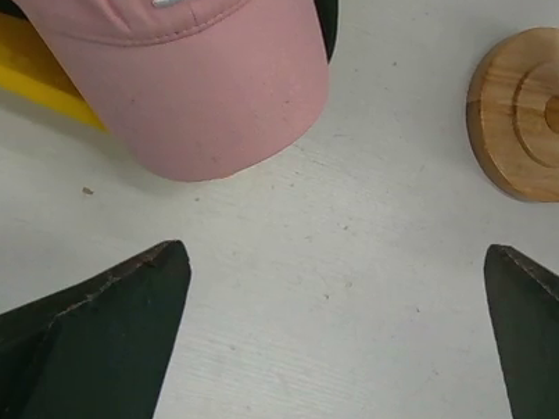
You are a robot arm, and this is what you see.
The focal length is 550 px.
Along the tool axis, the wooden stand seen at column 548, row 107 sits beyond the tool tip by 27.1 centimeters.
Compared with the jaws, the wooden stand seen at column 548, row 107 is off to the right.
